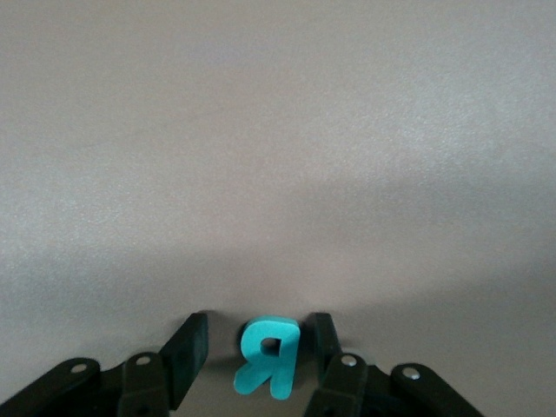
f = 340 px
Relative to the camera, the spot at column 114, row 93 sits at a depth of 15.0 centimetres.
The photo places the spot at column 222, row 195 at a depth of 15.2 centimetres.
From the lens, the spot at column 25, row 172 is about 15.0 centimetres away.
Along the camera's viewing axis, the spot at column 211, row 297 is 15.2 centimetres out.
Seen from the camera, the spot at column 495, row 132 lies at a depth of 15.3 centimetres.
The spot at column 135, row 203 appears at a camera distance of 15.1 centimetres.
